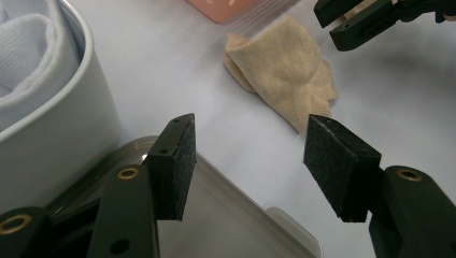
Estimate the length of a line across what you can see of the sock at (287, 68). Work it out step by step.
True size ≈ 5.5 cm
Edge pixels: (257, 93), (317, 45)
Apparent size = √((317 - 257)² + (93 - 45)²) = 77 px
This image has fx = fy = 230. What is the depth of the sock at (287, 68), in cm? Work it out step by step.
Depth = focal length · true size / apparent size = 230 · 5.5 / 77 = 16.4 cm
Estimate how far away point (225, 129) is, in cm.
17.3
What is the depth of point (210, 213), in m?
0.144
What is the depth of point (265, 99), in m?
0.183
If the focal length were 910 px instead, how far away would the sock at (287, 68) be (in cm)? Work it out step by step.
Depth = focal length · true size / apparent size = 910 · 5.5 / 77 = 65.0 cm
